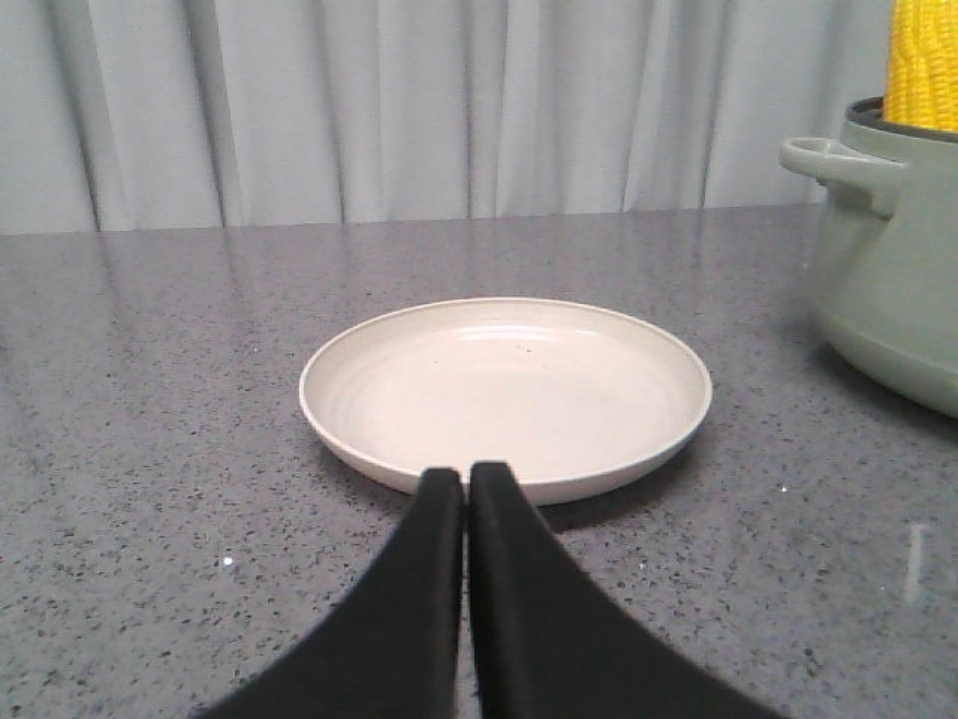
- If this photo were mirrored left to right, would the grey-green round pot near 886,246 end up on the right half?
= no
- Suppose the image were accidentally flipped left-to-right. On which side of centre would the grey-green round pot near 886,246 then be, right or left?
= left
